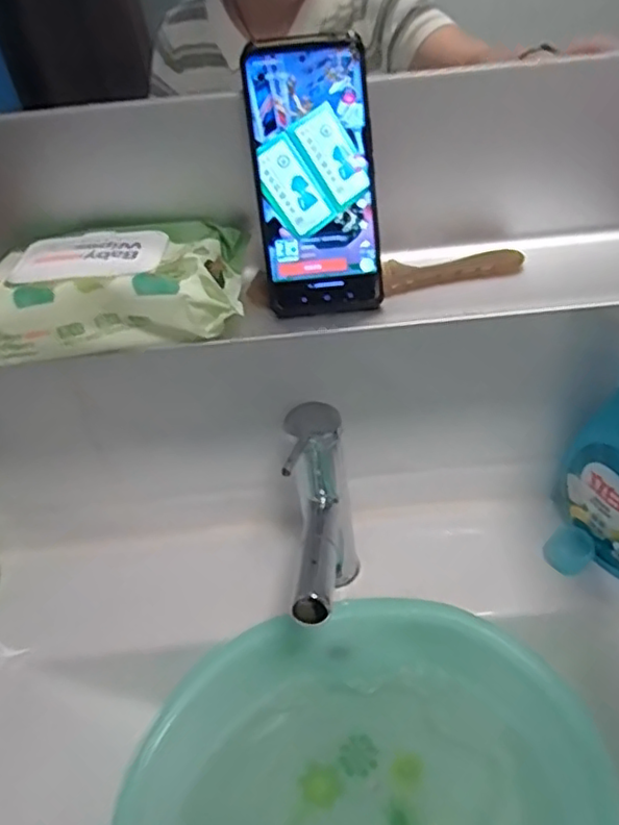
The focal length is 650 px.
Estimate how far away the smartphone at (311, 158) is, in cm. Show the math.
Opposite edges: (298, 38), (323, 314)
Real span across the line of sight: about 18.6 cm
Span in pixels = sqrt((323 - 298)^2 + (314 - 38)^2) = 277 px
Distance from the camera = focal length * real span / span in pixels = 650 * 18.6 / 277 = 43.6 cm
